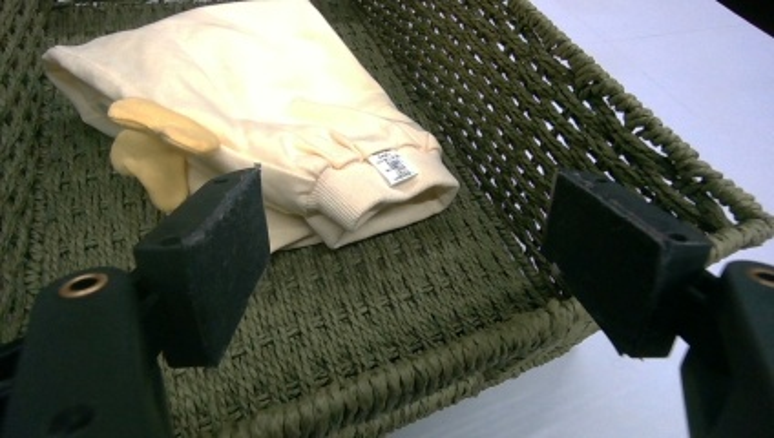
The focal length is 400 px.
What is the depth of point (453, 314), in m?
0.215
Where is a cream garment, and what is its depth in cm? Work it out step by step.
Position in the image: (245, 64)
Edges: (146, 27), (424, 218)
Span in pixels = sqrt((424 - 146)^2 + (218 - 27)^2) = 337 px
Real span: about 19.1 cm
Distance = focal length * real span / span in pixels = 400 * 19.1 / 337 = 22.7 cm
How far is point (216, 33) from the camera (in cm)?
23.5
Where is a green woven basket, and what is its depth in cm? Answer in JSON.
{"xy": [397, 322], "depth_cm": 20.8}
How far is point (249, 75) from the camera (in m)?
0.230
